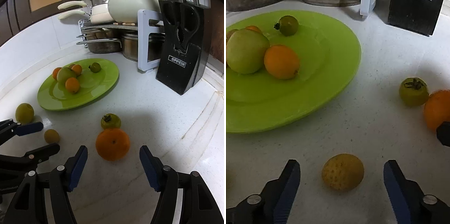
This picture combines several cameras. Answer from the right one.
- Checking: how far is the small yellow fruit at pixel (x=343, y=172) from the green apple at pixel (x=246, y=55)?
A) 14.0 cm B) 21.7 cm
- A) 14.0 cm
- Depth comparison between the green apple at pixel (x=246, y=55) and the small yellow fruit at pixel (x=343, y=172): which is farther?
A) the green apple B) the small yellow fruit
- A) the green apple
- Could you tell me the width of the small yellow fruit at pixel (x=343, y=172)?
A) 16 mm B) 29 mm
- B) 29 mm
